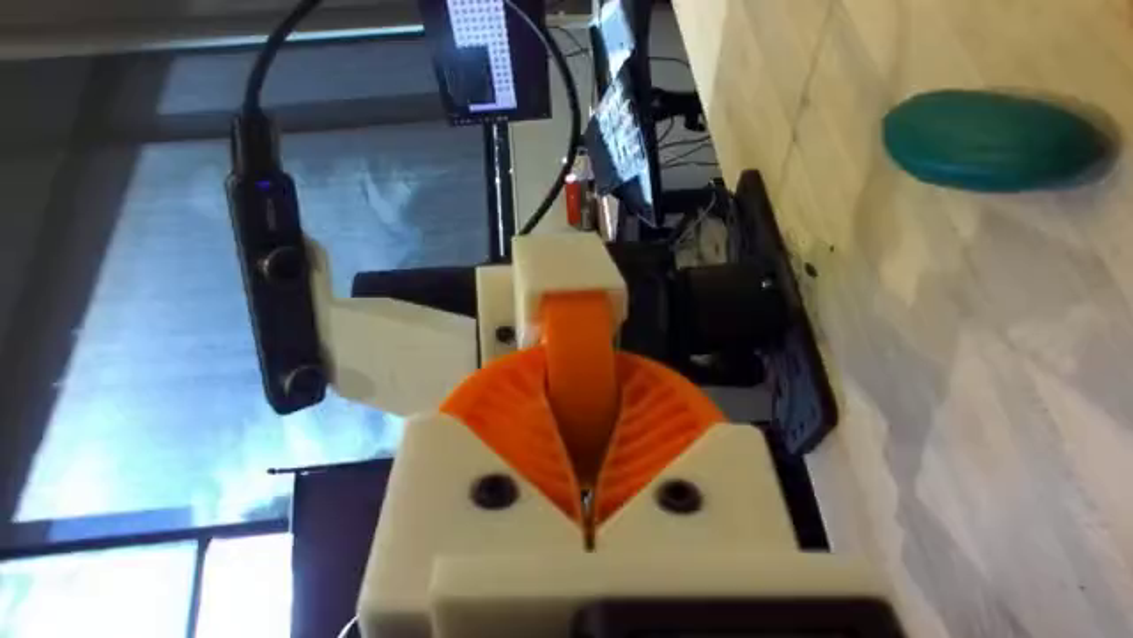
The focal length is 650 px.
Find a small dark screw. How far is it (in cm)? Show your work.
Pixel: (493, 488)
Edges: (471, 491), (517, 491)
Apparent size = 517 - 471 = 46 px
Real size ≈ 1.0 cm
Distance = focal length · real size / apparent size = 650 · 1.0 / 46 = 14.1 cm
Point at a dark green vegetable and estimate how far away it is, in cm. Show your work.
Pixel: (978, 140)
Edges: (997, 94), (997, 190)
Apparent size = 190 - 94 = 96 px
Real size ≈ 3.0 cm
Distance = focal length · real size / apparent size = 650 · 3.0 / 96 = 20.3 cm
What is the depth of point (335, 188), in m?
2.361
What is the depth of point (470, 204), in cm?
234.3
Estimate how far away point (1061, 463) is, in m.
0.216
